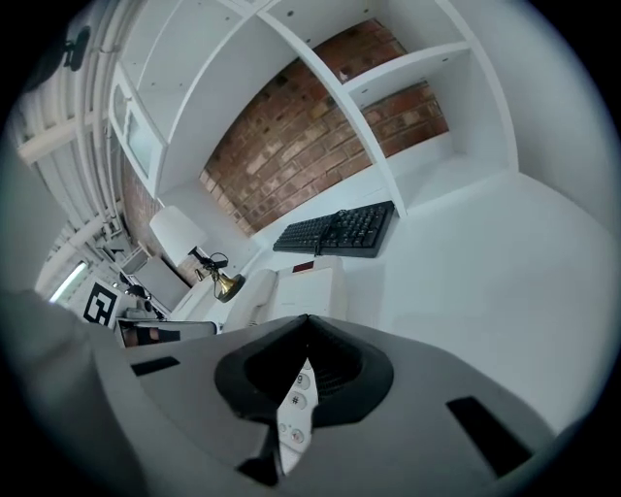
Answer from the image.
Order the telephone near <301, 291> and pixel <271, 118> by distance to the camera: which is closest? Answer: The telephone near <301, 291>
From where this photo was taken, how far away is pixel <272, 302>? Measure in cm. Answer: 20.1 cm
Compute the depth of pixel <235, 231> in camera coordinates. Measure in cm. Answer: 72.8 cm
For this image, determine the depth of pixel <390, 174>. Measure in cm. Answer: 22.5 cm
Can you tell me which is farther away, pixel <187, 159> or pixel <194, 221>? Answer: Pixel <194, 221>
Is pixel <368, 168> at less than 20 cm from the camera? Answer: No
